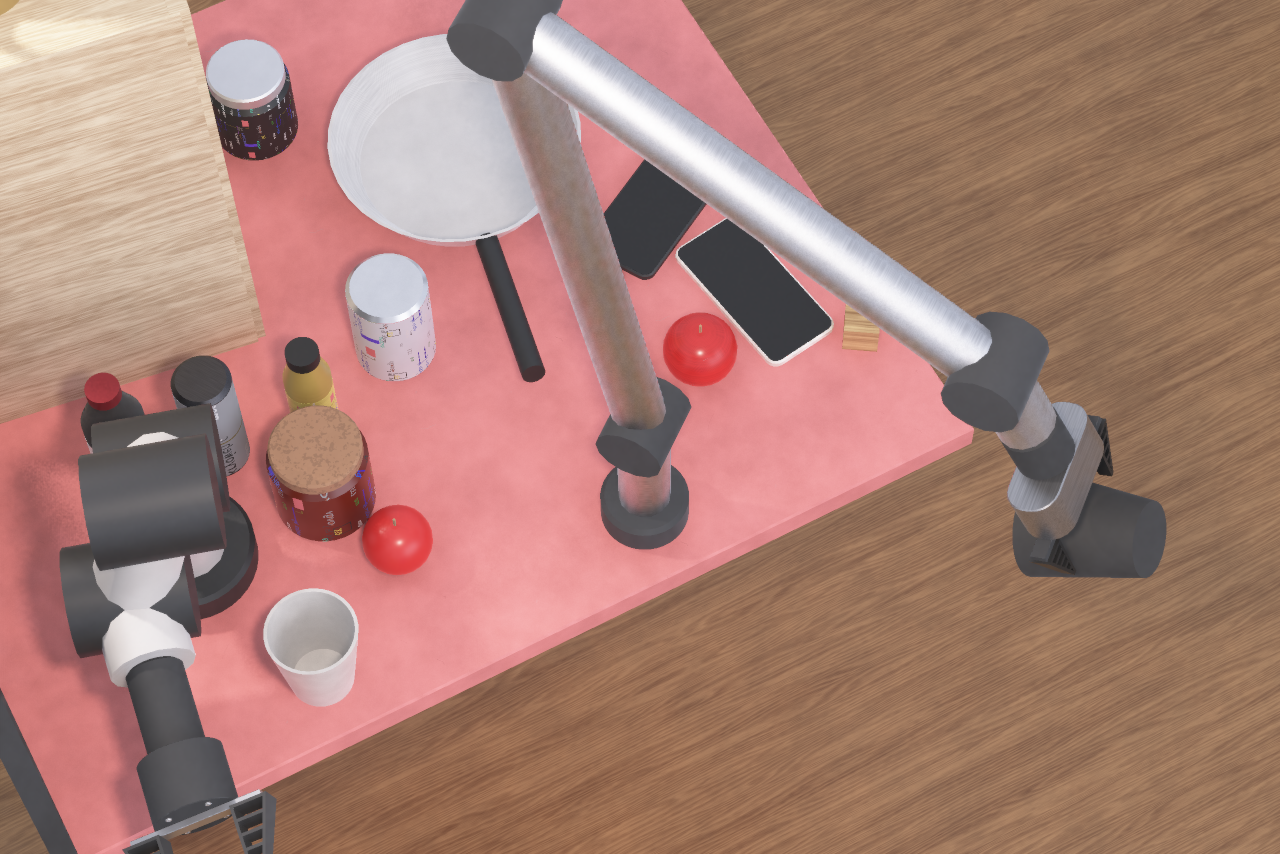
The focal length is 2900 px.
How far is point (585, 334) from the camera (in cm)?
231.9
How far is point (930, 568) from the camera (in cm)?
361.0
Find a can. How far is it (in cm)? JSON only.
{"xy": [391, 317], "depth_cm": 256.6}
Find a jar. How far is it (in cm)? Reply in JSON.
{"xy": [251, 99], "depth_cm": 269.8}
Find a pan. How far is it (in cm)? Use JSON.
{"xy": [438, 165], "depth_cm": 277.2}
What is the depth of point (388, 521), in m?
2.526
